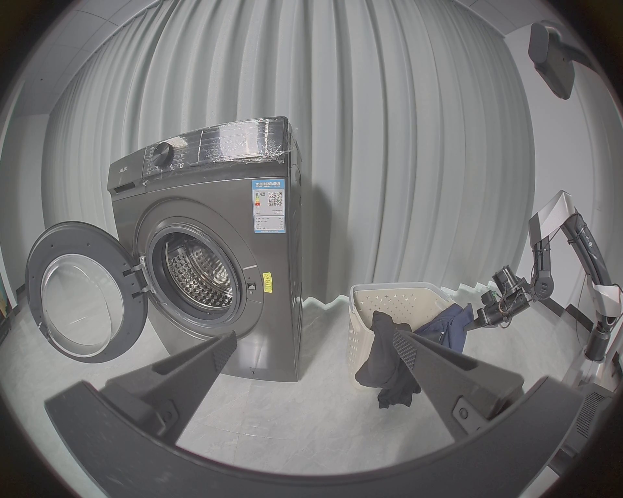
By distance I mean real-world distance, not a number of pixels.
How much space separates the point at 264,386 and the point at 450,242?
51.55 inches

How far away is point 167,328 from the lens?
0.473 metres

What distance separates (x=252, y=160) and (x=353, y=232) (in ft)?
2.500

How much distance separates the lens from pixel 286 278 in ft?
1.264

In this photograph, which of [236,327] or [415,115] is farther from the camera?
[415,115]

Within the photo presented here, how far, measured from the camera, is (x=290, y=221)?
355 millimetres

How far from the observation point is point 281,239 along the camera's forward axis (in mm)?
354

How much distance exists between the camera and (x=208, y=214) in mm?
342

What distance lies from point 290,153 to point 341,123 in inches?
24.65

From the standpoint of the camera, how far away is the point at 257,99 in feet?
2.110

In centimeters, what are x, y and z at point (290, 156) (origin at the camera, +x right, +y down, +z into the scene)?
(-4.0, -18.4, 30.7)

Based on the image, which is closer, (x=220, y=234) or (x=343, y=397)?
(x=220, y=234)

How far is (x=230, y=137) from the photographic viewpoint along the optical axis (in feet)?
0.920

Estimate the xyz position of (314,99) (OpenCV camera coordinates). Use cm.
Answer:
(2.0, -79.1, 70.9)

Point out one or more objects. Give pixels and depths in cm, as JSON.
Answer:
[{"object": "basket", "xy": [396, 305], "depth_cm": 64.9}, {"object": "drum", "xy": [195, 275], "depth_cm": 58.4}]

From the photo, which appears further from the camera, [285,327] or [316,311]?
[316,311]

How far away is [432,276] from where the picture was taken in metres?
1.027

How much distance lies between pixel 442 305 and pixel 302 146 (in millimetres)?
943
